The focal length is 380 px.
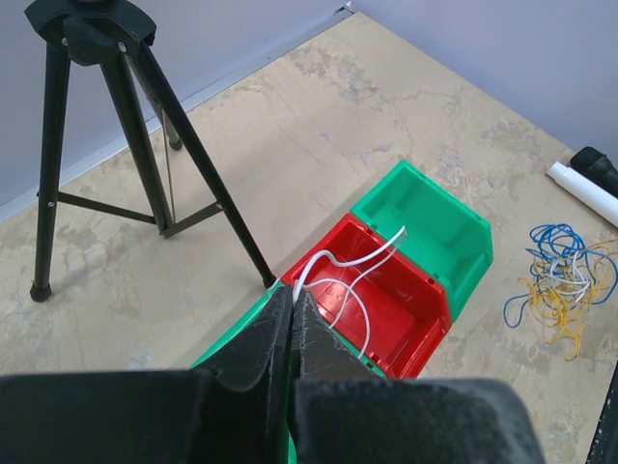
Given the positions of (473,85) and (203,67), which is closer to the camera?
(203,67)

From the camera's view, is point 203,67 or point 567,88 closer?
point 203,67

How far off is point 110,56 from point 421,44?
725mm

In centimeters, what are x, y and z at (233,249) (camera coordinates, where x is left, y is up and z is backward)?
(10.5, -1.9, -48.4)

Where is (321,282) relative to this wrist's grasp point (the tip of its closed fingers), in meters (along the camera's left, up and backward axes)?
(-0.016, -0.036, -0.331)

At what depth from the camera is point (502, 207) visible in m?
0.600

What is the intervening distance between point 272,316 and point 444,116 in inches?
26.25

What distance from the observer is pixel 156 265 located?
1.496 feet

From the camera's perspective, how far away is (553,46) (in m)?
0.639

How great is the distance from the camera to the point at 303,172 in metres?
0.563

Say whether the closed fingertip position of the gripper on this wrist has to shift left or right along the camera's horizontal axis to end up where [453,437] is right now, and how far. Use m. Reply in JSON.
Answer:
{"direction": "right", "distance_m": 0.020}

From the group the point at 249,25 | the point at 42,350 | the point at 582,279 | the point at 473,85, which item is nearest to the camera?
the point at 42,350

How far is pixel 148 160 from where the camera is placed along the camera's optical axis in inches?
13.62

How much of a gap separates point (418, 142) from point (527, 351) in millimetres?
358

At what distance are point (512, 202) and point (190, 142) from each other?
52.8 cm

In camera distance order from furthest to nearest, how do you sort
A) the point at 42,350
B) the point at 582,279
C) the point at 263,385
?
the point at 582,279, the point at 42,350, the point at 263,385

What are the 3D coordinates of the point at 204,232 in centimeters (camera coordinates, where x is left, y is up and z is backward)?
(14.4, 0.3, -48.8)

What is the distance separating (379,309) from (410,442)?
45.7 cm

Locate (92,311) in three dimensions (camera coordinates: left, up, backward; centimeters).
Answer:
(25.0, -8.6, -41.7)

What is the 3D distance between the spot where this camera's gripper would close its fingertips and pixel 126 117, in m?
0.234

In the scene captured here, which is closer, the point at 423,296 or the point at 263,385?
the point at 263,385

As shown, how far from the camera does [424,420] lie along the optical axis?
3.1cm

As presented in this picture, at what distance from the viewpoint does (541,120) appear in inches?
28.32

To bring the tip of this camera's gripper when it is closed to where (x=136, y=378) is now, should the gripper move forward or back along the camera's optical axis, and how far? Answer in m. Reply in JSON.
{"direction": "back", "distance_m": 0.114}

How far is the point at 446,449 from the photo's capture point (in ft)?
0.098

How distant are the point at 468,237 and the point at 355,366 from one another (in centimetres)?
46.6

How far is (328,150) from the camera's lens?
59.3cm
